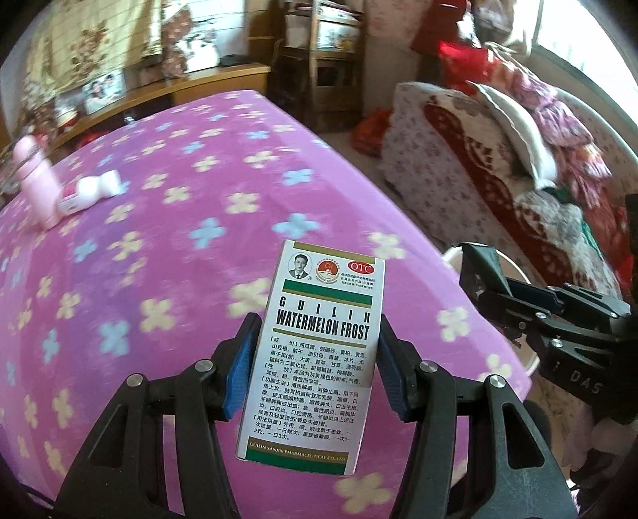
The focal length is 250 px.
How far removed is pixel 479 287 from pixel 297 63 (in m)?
1.476

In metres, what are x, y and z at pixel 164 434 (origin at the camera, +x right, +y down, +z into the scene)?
(-0.116, 0.133, 0.125)

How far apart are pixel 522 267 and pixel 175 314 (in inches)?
31.57

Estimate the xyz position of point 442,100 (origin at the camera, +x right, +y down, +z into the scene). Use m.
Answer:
(0.404, -0.510, 0.581)

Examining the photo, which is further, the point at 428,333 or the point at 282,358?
the point at 428,333

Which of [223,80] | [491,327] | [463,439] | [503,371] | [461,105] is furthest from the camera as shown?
[223,80]

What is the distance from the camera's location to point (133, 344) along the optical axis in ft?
0.537

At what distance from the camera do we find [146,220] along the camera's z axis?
0.249 metres

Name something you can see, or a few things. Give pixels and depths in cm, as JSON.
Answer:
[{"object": "box", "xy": [319, 351], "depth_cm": 9.4}]

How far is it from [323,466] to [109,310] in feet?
0.773

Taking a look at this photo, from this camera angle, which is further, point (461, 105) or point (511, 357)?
point (461, 105)

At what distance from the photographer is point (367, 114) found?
136.1 centimetres

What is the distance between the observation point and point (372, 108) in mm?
1339

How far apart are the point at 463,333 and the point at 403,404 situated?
0.590 ft

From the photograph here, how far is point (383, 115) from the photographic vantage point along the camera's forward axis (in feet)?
3.764

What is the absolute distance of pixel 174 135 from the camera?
0.388 m

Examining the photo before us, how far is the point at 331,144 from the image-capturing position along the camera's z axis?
1.258 m

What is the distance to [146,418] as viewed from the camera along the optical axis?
0.051 metres
